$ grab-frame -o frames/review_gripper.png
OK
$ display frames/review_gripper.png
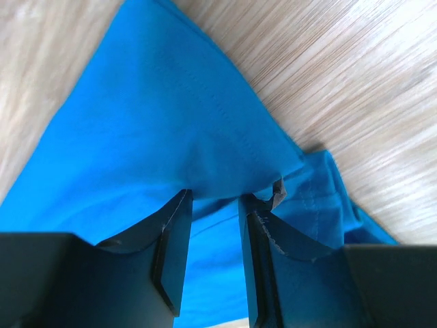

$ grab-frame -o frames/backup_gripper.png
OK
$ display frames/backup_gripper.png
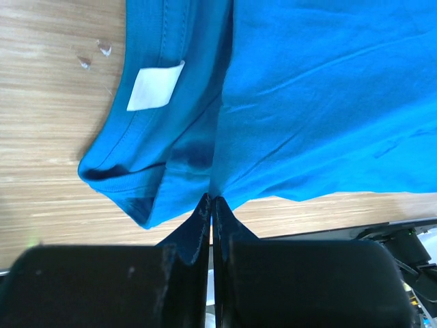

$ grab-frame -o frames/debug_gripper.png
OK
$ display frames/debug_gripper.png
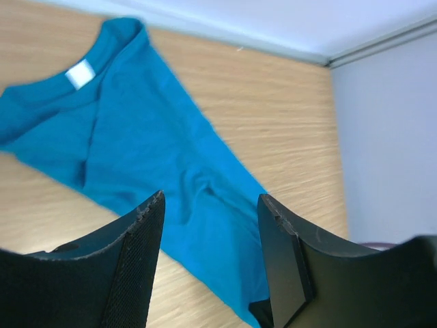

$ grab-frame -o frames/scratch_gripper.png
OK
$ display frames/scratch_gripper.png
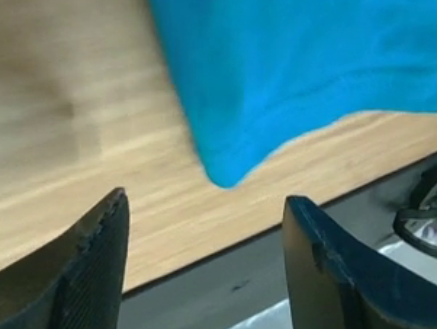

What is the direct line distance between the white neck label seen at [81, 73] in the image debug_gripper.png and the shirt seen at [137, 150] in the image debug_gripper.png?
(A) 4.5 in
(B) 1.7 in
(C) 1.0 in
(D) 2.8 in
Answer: (A) 4.5 in
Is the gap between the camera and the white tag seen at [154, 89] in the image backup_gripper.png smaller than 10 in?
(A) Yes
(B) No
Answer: (A) Yes
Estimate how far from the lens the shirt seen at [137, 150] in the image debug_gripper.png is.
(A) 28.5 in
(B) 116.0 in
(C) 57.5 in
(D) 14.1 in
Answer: (D) 14.1 in
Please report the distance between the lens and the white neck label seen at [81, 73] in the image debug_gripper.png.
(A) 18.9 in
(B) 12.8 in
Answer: (B) 12.8 in
